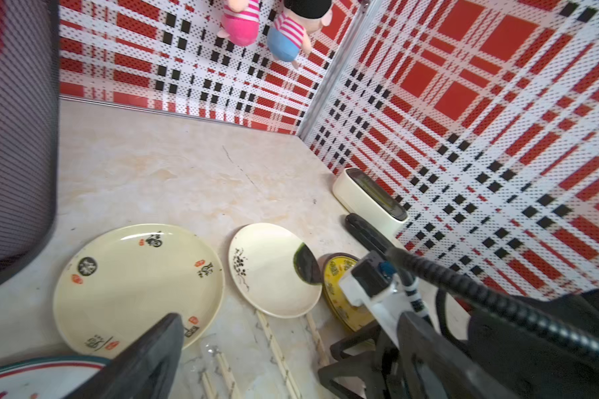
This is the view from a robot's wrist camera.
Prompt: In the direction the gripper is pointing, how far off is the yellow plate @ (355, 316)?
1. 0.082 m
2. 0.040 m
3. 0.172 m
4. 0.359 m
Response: 3

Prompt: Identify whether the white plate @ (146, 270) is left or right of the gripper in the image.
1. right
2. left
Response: 2

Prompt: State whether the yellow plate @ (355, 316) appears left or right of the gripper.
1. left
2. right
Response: 2

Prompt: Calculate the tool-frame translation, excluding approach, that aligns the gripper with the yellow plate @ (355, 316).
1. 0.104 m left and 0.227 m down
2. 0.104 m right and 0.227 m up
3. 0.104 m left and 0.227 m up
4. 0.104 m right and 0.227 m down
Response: 4

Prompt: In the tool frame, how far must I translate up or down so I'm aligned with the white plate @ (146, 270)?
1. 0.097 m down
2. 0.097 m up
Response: 1

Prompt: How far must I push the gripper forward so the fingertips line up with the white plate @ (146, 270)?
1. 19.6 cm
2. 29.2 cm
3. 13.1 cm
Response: 3

